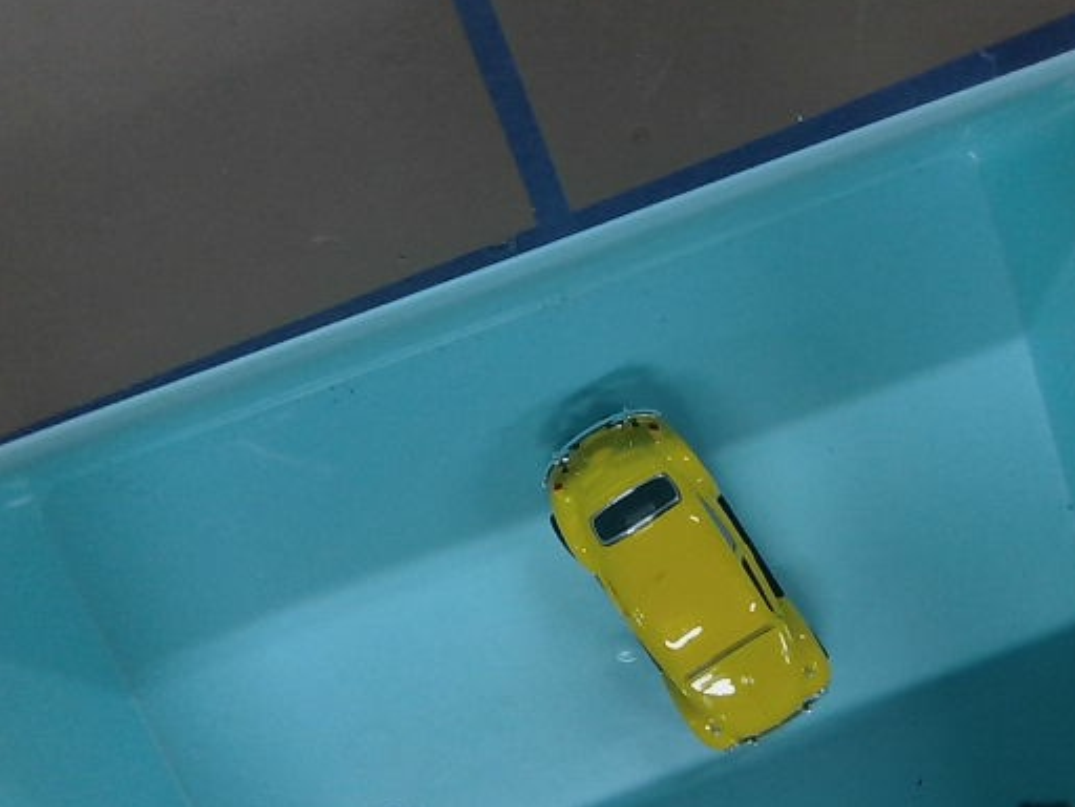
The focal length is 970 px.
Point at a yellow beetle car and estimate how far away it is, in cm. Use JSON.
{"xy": [643, 518], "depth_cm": 26.8}
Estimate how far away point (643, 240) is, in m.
0.196
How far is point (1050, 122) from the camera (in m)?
0.245
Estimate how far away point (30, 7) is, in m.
0.270
